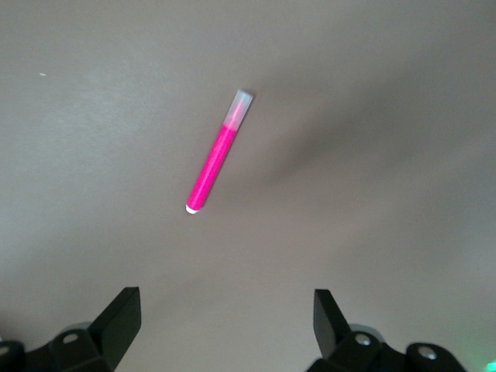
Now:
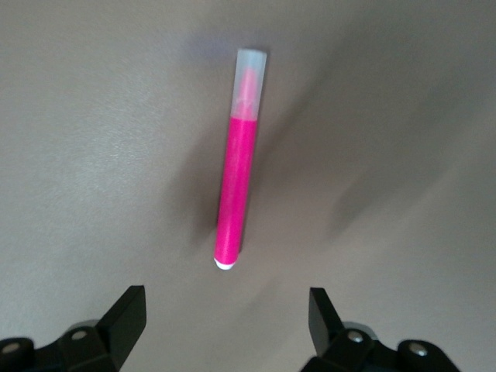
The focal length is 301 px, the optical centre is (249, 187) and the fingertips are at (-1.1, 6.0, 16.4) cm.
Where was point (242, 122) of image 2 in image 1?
[228, 129]
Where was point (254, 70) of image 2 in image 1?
[243, 104]
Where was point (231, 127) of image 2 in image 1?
[221, 129]
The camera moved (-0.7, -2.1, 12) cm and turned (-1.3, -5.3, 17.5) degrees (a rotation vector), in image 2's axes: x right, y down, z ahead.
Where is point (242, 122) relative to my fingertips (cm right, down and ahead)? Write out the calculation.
Match in image 1: (228, 129)
Lens distortion: small
Without the rotation = (228, 129) rotated by (1.3, 5.3, -17.5) degrees = (238, 127)
Parallax in y = 127 - 122 = 5 px, too small to triangulate
Depth: about 16.5 cm
Right of the camera = (x - centre x) * depth / focal length = (242 - 249) * 16.5 / 301 = -0.4 cm
Down from the camera = (y - centre y) * depth / focal length = (122 - 187) * 16.5 / 301 = -3.6 cm
Offset = (right, down, depth) - fingertips = (-0.4, -3.6, 16.5) - (-1.1, 6.0, 16.4) = (0.7, -9.6, 0.1) cm
Between the fingers? no
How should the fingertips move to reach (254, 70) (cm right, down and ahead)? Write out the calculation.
Match in image 1: (243, 104)
Lens distortion: small
Without the rotation = (243, 104) rotated by (1.3, 5.3, -17.5) degrees = (245, 98)
Parallax in y = 98 - 70 = 28 px
Pixels from centre = 98 - 187 = -89 px
Depth = (focal length * move down - pixels from centre * move ahead) / parallax = (301 * (-2.1) - (-89) * 12) / 28 = (-632.1 - (-1068)) / 28 = 435.9 / 28 = 15.6 cm
Right of the camera = (x - centre x) * depth / focal length = (254 - 249) * 15.6 / 301 = 0.3 cm
Down from the camera = (y - centre y) * depth / focal length = (70 - 187) * 15.6 / 301 = -6.1 cm
Offset = (right, down, depth) - fingertips = (0.3, -6.1, 15.6) - (-1.1, 6.0, 16.4) = (1.4, -12.1, -0.8) cm
Between the fingers? no
